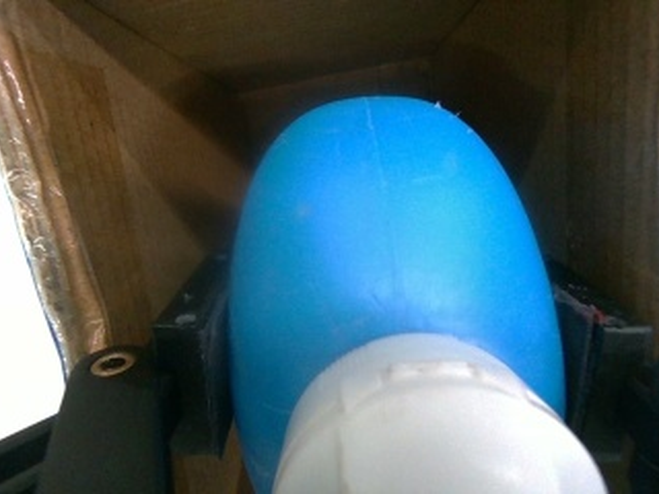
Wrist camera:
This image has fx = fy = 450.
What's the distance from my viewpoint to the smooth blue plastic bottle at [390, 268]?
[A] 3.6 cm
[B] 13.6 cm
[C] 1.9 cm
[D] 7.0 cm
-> D
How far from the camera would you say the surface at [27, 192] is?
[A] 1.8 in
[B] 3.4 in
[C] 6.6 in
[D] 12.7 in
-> B
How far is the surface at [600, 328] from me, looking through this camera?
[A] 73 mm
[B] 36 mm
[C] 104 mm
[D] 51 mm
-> A
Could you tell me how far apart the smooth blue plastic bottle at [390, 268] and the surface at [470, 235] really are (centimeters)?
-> 1.5 cm
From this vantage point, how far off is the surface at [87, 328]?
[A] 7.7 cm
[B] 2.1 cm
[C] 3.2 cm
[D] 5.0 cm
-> A
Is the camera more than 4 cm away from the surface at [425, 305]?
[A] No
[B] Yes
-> B
